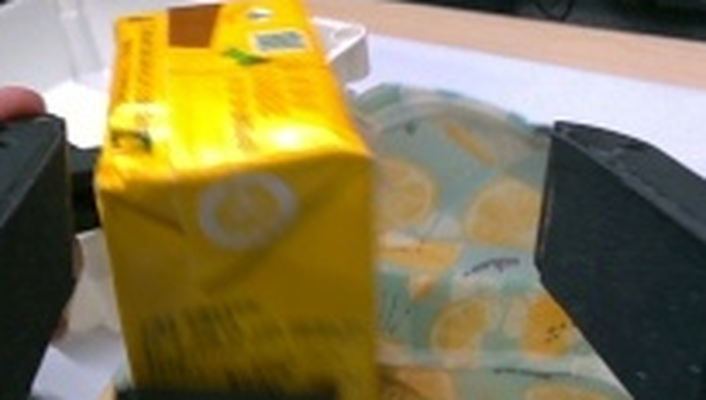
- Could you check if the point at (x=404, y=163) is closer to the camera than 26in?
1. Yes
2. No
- 1
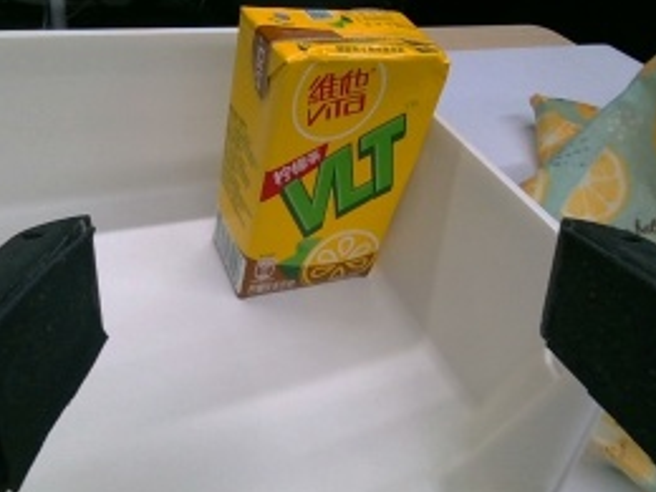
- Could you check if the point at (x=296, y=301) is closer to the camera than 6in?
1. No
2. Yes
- 1
